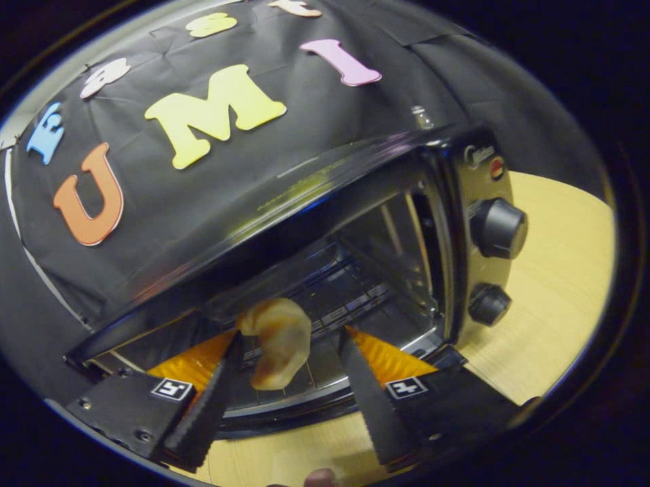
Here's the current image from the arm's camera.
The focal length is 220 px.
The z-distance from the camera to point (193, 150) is 0.446 m.
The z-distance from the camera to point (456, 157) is 0.078 m.
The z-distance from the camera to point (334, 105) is 0.508 m.
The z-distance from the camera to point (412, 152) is 0.079 m.
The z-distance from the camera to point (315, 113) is 0.505 m.
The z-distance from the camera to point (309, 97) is 0.486 m.
